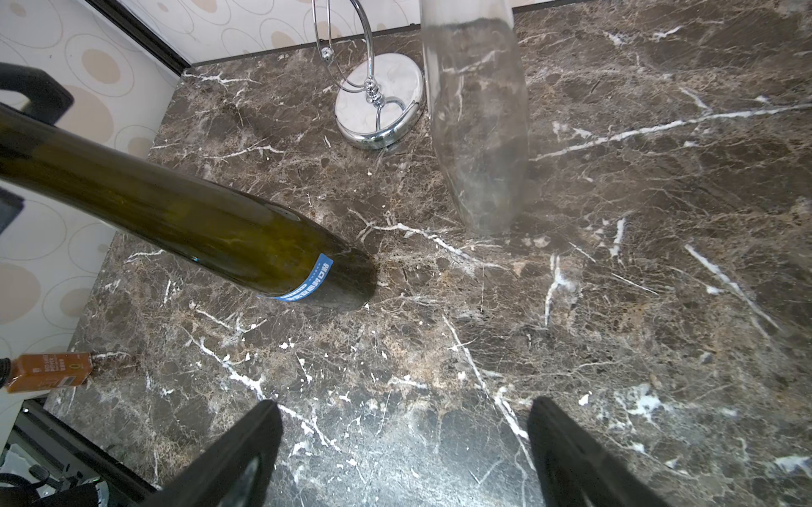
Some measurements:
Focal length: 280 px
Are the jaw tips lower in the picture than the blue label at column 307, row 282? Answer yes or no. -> Yes.
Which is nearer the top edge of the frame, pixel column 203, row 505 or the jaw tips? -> The jaw tips are nearer the top of the frame than pixel column 203, row 505.
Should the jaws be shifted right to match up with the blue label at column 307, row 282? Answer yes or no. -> no
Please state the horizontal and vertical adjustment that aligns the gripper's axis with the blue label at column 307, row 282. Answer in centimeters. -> Move the gripper 8.6cm left and 4.4cm down.
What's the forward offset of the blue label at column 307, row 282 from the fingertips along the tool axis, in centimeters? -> 14.6cm ahead.
